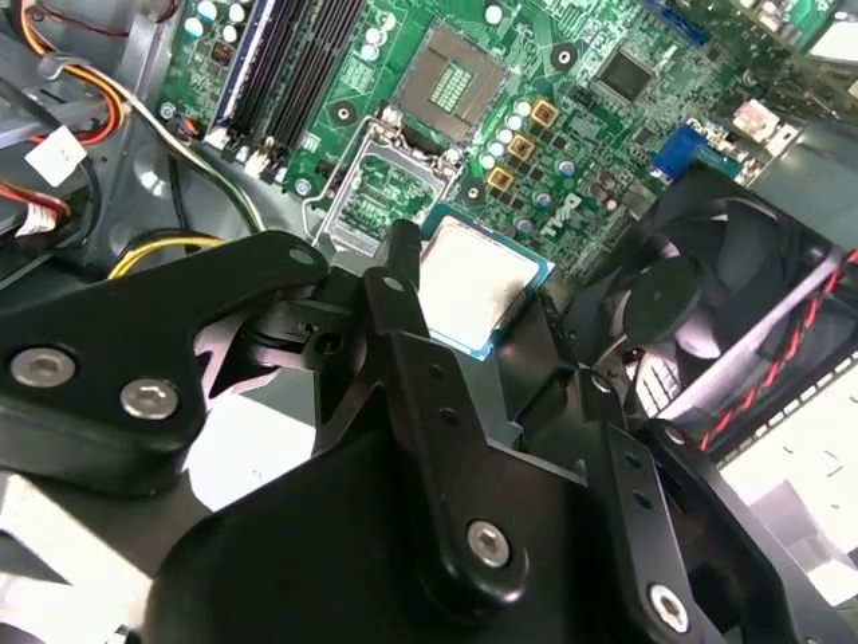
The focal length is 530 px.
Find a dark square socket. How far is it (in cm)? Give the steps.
Location: (452, 83)
Endpoints: (427, 125), (474, 45)
Apparent size = sqrt((474 - 427)^2 + (125 - 45)^2) = 93 px
Physical size ≈ 4.0 cm
Distance = focal length * physical size / apparent size = 530 * 4.0 / 93 = 22.8 cm
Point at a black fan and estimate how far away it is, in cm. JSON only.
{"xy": [697, 315], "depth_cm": 17.8}
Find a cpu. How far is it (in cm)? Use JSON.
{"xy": [479, 281], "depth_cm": 15.0}
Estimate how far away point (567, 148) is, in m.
0.26
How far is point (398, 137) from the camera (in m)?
0.26
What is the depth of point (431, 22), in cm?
23.5
